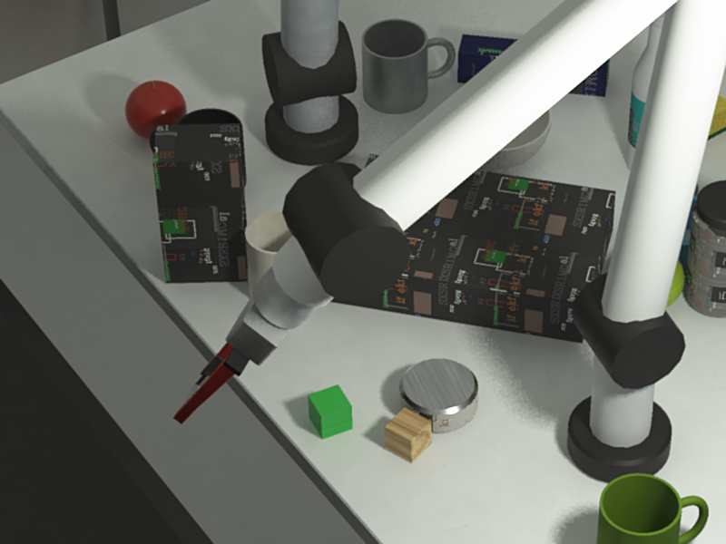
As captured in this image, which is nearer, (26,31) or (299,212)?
(299,212)

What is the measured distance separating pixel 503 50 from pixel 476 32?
11.6 cm

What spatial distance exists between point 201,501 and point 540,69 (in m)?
1.786

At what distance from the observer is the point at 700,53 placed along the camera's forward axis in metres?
2.063

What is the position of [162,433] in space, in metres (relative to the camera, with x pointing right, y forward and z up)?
(-0.324, 3.719, -0.263)

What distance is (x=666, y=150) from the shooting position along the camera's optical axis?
213.5 cm

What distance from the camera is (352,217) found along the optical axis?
192.2 centimetres

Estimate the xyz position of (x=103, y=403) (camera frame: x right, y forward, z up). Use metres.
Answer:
(-0.426, 3.771, -0.217)

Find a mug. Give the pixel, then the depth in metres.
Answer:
(645, 512), 2.315 metres

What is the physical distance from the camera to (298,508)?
359.6cm

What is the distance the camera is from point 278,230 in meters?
2.616

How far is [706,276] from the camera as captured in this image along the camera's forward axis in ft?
8.333

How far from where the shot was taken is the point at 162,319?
154.06 inches

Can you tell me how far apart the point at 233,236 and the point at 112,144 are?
1.011ft

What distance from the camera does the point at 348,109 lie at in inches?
110.70

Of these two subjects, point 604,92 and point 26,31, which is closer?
point 604,92

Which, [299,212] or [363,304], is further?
[363,304]

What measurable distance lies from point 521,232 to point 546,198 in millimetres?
67
